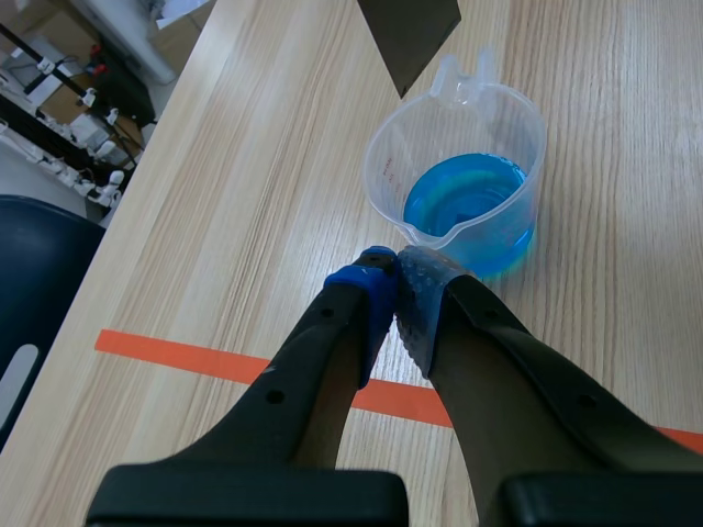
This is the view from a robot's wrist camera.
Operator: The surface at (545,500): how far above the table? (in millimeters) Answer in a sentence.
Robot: Its height is 207 mm.
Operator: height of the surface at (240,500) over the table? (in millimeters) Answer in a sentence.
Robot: Its height is 218 mm.
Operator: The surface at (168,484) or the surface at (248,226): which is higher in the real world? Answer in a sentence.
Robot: The surface at (168,484) is higher.
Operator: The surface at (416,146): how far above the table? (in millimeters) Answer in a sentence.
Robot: It's 60 mm up.
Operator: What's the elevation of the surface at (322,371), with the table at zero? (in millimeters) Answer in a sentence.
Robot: It's 193 mm up.
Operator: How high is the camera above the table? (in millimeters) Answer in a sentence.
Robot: It's 259 mm up.
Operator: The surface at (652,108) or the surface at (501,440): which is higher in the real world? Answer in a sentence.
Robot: The surface at (501,440) is higher.
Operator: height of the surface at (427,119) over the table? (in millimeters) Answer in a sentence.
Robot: Its height is 73 mm.
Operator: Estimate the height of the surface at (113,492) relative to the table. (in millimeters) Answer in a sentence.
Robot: Its height is 223 mm.
